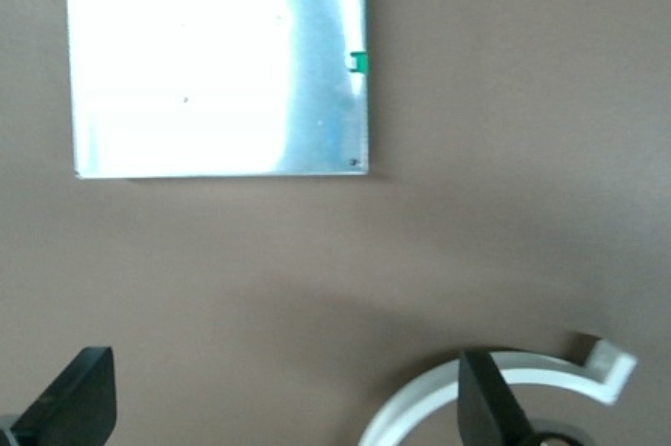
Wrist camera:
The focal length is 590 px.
In the wrist camera's image, what's the vertical gap between the flat silver plate seen at 213,64 and the gripper's pointing direction? (Unit: cm)

Moving 9.6 cm up aligns it.

The flat silver plate seen at 213,64: how far in front of the fingers, along the direction the hand points? (Unit: cm)

Around 9.7 cm to go.

Checking alignment with the flat silver plate seen at 213,64: does the arm go left or right?

Going by the photo, left.

